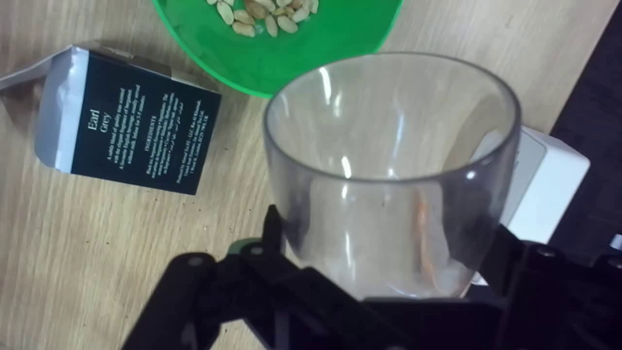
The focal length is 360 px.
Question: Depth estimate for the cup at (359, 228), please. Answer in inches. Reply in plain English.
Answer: Its depth is about 4.3 inches.

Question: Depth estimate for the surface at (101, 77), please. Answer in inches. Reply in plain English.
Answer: Its depth is about 7.7 inches.

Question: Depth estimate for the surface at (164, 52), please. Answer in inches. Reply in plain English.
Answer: Its depth is about 10.2 inches.

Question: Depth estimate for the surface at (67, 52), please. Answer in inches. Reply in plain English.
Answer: Its depth is about 7.5 inches.

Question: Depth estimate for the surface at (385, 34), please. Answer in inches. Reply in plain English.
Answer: Its depth is about 9.3 inches.

